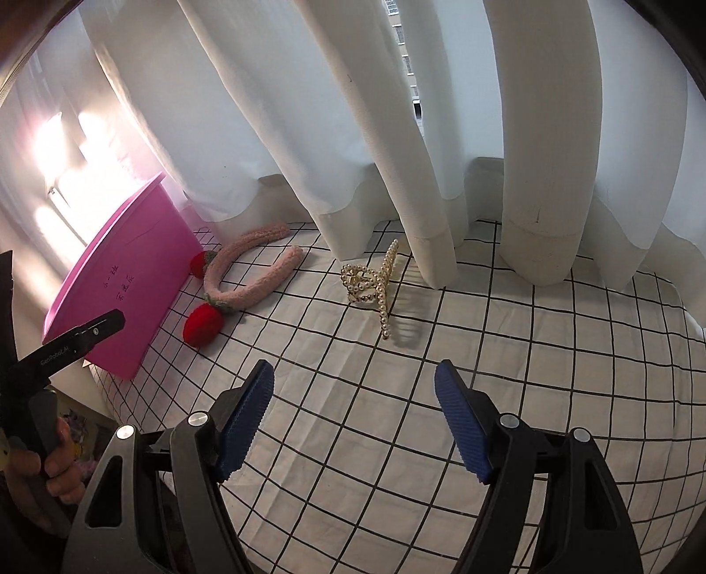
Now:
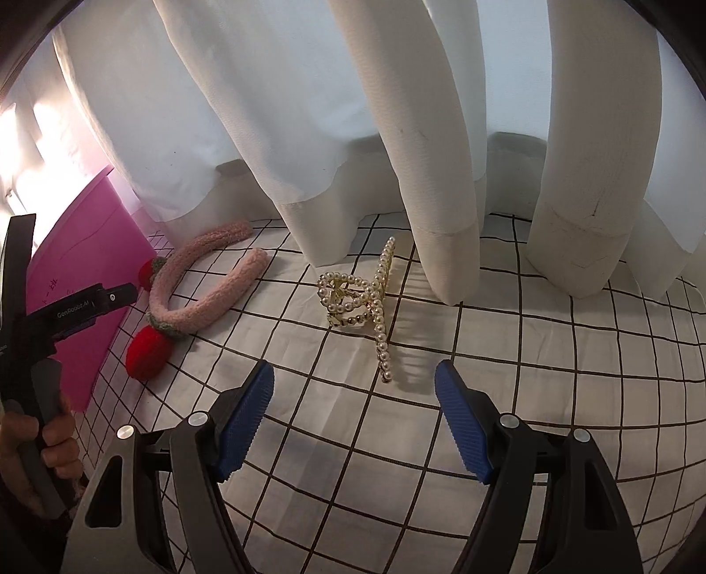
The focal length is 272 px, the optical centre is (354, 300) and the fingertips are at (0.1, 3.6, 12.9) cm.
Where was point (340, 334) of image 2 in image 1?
[356, 308]
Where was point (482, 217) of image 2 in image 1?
[465, 224]
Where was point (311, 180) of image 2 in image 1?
[337, 196]
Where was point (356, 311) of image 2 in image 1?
[367, 292]
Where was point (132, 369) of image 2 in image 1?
[186, 339]
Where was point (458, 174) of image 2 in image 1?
[429, 195]
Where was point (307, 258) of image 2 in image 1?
[334, 253]
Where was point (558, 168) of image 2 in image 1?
[512, 185]
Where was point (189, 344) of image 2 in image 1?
[239, 318]
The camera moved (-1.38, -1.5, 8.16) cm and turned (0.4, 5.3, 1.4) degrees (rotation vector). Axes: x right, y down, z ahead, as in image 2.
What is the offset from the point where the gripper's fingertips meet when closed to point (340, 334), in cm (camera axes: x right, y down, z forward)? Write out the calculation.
Match in image 1: (356, 308)
Lens distortion: small
With the camera's turn undone = (356, 308) rotated by (-0.4, -5.3, -1.4) degrees = (331, 310)
Shift in y = 310 − 334 = -24 px
Pixels from centre = 310 − 300 = 10 px
Depth = (focal length × move down − pixels from centre × move ahead) / shift = (272 × (-1.5) − 10 × 8.16) / (-24) = (-408 − 81.6) / (-24) = -489.6 / (-24) = 20.4 cm
Right of the camera = (x − centre x) × depth / focal length = (340 − 354) × 20.4 / 272 = -1.0 cm
Down from the camera = (y − centre y) × depth / focal length = (334 − 300) × 20.4 / 272 = 2.5 cm
From the fingertips = (right, down, depth) − fingertips = (-1.0, 2.5, 20.4) − (0.1, 3.6, 12.9) = (-1.1, -1.1, 7.5) cm
Between the fingers? no
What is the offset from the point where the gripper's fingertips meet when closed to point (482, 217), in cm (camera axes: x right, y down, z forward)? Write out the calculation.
Match in image 1: (465, 224)
Lens distortion: noticeable, but triangulation still works here
With the camera's turn undone = (465, 224) rotated by (-0.4, -5.3, -1.4) degrees = (435, 226)
Shift in x = 435 − 482 = -47 px
Pixels from centre = 435 − 354 = 81 px
Depth = (focal length × move right − pixels from centre × move ahead) / shift = (272 × (-1.38) − 81 × 8.16) / (-47) = (-375.36 − 660.96) / (-47) = -1036.32 / (-47) = 22.0 cm
Right of the camera ≈ 11.6 cm
Down from the camera ≈ -7.6 cm
From the fingertips = (right, down, depth) − fingertips = (11.6, -7.6, 22.0) − (0.1, 3.6, 12.9) = (11.5, -11.2, 9.1) cm
Between the fingers? no
